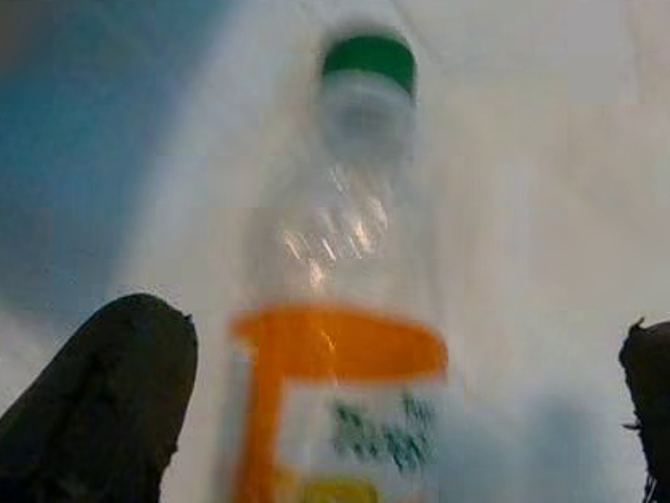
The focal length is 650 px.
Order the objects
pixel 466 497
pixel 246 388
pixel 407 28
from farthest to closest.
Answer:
pixel 407 28 > pixel 466 497 > pixel 246 388

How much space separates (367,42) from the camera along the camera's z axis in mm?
190

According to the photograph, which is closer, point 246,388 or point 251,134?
point 246,388

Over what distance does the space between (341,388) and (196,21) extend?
0.125 metres

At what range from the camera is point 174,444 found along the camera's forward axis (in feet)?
0.290

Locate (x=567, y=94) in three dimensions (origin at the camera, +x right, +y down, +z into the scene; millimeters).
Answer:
(72, -49, 200)

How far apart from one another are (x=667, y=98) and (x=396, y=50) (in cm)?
8.7

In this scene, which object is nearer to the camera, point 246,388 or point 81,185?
point 246,388

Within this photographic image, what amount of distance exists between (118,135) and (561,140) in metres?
0.131

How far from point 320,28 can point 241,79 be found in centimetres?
3.0

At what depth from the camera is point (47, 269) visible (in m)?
0.181

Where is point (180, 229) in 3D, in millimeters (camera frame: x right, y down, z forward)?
(-43, -6, 183)

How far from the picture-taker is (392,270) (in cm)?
16.5

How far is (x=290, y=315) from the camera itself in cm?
14.6

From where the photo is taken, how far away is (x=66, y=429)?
67 mm

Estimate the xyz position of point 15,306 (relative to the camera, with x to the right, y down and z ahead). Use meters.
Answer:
(-0.087, 0.015, 0.179)

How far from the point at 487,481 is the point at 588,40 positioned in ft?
0.457

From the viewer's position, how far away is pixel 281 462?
5.26 inches

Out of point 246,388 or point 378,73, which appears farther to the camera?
point 378,73

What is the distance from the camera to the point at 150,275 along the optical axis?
0.180m

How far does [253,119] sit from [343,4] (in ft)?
0.160

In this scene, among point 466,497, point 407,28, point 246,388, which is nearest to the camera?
point 246,388

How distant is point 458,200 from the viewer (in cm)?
18.8
